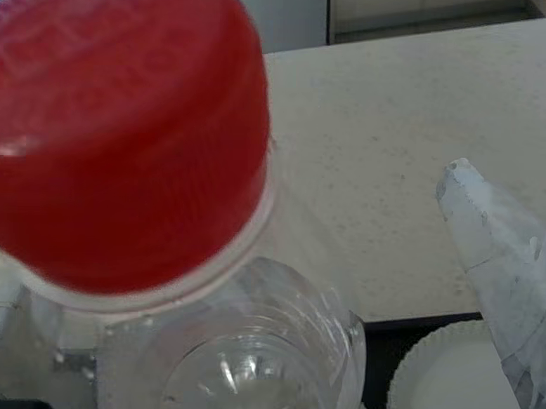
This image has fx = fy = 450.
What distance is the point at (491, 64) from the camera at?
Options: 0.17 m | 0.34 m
0.34 m
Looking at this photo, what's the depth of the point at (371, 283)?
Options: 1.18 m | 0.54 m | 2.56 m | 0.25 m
0.25 m
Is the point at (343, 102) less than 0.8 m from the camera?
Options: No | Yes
Yes
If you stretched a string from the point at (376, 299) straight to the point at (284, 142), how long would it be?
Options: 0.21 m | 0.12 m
0.12 m
